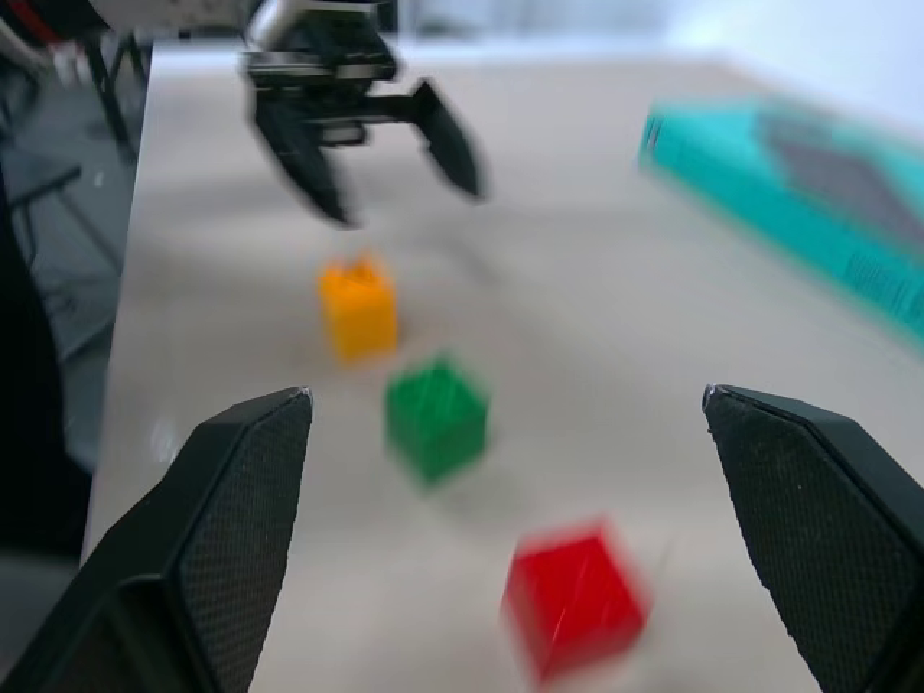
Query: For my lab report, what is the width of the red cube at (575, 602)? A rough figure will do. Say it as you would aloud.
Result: Thirty-eight millimetres
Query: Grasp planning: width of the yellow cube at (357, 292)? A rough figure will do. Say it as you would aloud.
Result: Thirty-three millimetres
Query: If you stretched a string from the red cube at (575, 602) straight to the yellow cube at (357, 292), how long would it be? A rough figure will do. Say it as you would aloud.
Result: One hundred sixty-one millimetres
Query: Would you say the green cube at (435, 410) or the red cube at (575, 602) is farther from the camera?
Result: The green cube
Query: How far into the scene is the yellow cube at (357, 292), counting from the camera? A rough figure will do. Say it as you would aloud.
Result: Two hundred fifty-nine millimetres
